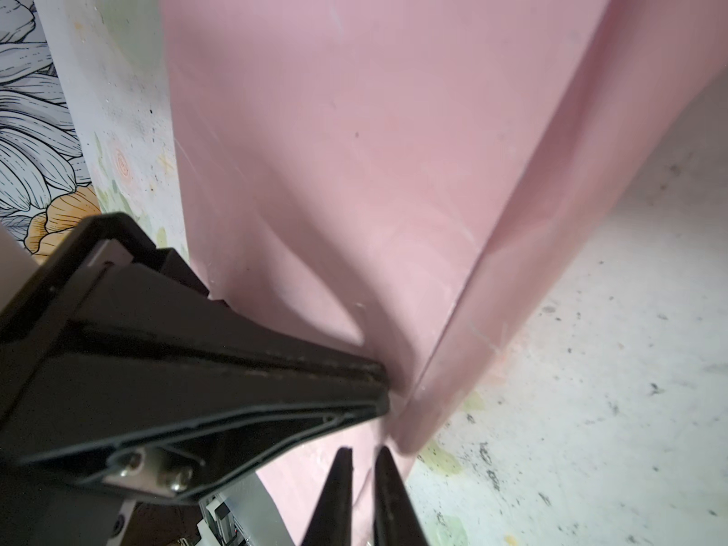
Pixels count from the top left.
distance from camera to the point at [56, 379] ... 6.5 cm.
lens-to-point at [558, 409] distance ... 13.8 cm.
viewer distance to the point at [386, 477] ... 7.4 cm.
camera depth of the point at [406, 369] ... 8.1 cm.
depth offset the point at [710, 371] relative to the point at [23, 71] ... -36.6 cm.
